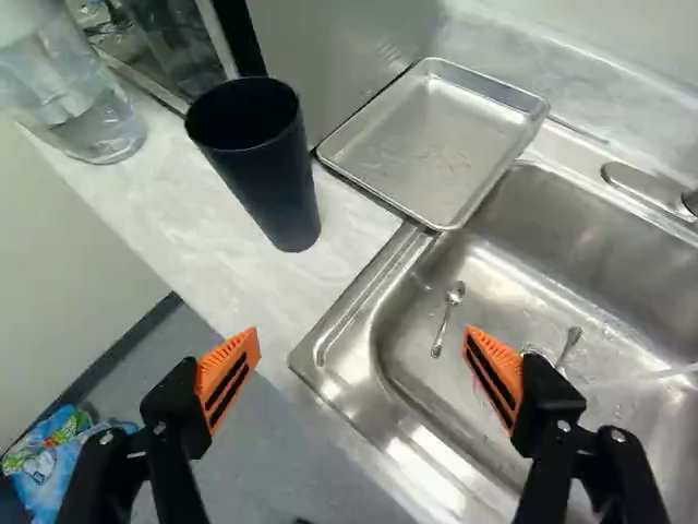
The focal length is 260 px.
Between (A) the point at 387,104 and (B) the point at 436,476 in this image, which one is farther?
(A) the point at 387,104

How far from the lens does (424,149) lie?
0.41 m

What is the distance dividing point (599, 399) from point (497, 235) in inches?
13.55

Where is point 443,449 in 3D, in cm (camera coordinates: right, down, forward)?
(8.3, 17.2, 25.8)

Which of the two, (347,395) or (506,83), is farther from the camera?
(506,83)

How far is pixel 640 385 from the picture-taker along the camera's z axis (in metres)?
0.46

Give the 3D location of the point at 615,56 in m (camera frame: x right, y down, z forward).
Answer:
(0.374, -0.322, 0.357)

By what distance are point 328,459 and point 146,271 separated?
994 mm

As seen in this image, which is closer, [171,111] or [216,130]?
[216,130]

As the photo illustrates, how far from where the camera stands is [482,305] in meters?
0.53

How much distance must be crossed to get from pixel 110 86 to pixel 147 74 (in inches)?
2.86

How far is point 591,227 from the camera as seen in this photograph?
0.41 metres

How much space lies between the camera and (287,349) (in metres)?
0.30

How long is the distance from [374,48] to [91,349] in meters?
1.43

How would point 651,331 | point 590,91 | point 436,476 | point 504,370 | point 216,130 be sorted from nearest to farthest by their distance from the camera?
1. point 504,370
2. point 216,130
3. point 436,476
4. point 590,91
5. point 651,331

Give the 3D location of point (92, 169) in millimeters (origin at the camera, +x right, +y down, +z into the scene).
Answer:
(-431, -172, 406)

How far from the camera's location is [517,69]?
0.43m

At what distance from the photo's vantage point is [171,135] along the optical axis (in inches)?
16.88

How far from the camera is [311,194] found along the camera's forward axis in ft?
0.90

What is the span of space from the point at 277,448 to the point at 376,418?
0.89 metres

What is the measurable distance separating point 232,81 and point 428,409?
511 millimetres

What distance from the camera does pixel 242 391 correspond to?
1.03 m

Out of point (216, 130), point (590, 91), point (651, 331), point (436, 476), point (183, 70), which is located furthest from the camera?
point (651, 331)
